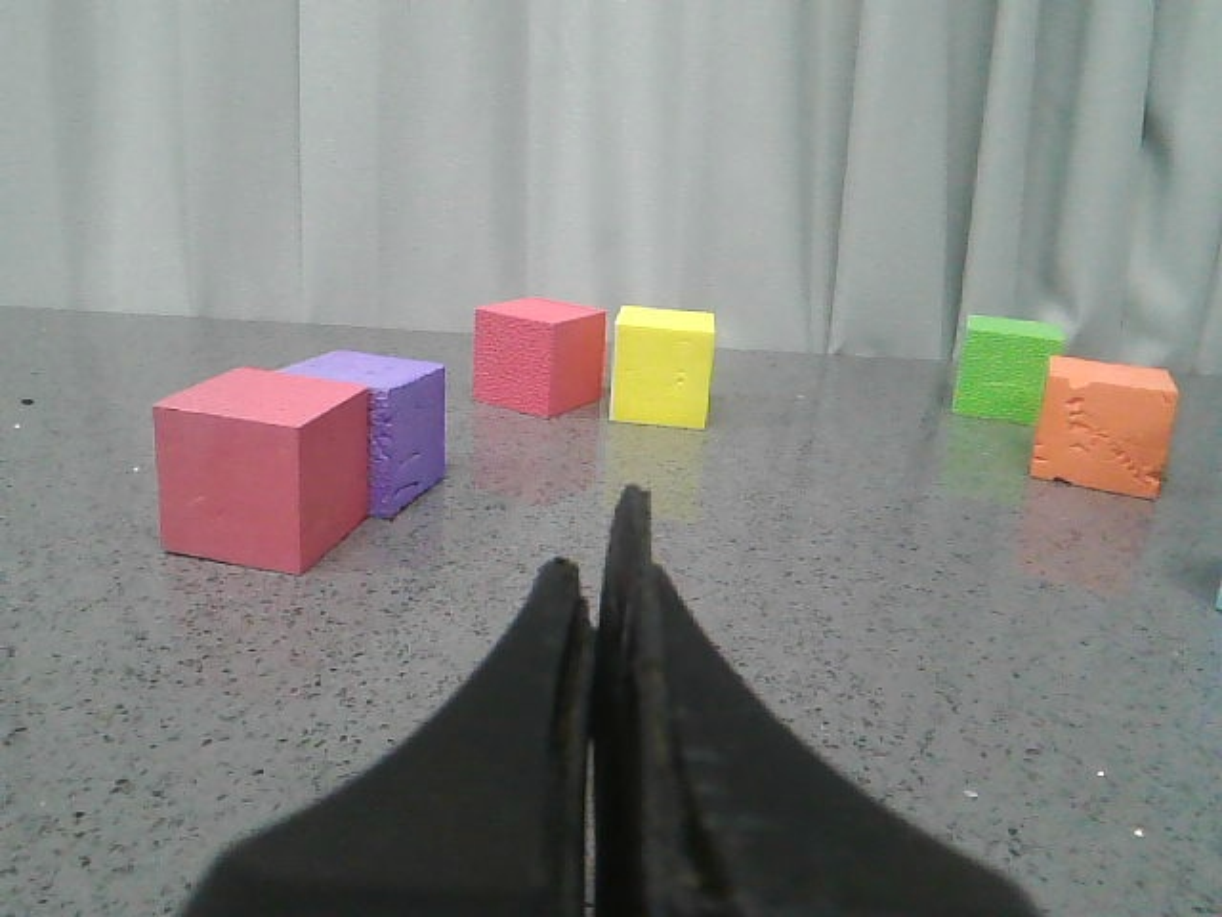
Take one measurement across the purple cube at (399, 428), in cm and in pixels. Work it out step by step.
Actual size: about 7.3 cm
Opposite edges: (353, 353), (433, 483)
Size in pixels = sqrt((433 - 353)^2 + (483 - 353)^2) = 153 px
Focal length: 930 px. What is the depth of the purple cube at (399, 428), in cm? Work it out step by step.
Distance = focal length * actual size / size in pixels = 930 * 7.3 / 153 = 44.4 cm
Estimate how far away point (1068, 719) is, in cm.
30.6
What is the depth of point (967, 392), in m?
0.65
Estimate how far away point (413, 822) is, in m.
0.06
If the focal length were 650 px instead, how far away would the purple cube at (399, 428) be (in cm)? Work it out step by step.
Distance = focal length * actual size / size in pixels = 650 * 7.3 / 153 = 31.0 cm
